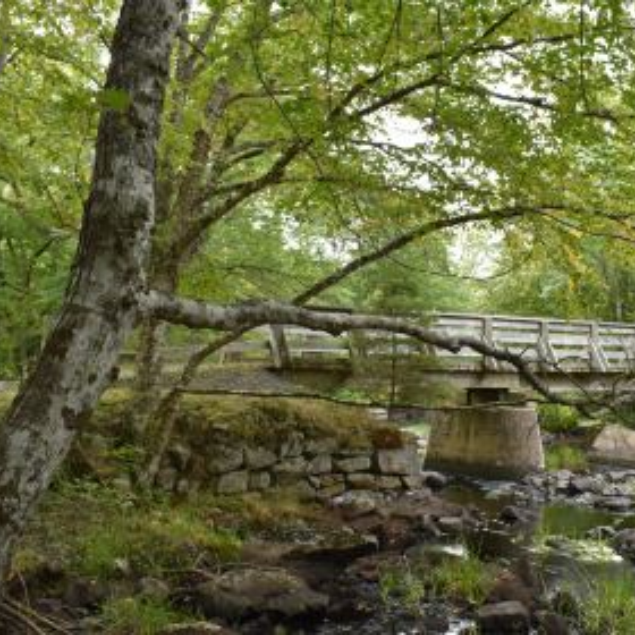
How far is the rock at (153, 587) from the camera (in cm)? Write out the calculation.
Endpoints: (136, 584), (170, 590)
Actual size: about 25.8 cm
Size in pixels = sqrt((170 - 136)^2 + (590 - 584)^2) = 35 px
Focal length: about 770 px
Depth = focal length * actual size / size in pixels = 770 * 25.8 / 35 = 567.6 cm
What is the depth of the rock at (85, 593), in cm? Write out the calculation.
Endpoints: (63, 591), (107, 598)
Actual size: about 32.1 cm
Size in pixels = sqrt((107 - 63)^2 + (598 - 591)^2) = 45 px
Depth = focal length * actual size / size in pixels = 770 * 32.1 / 45 = 549.3 cm
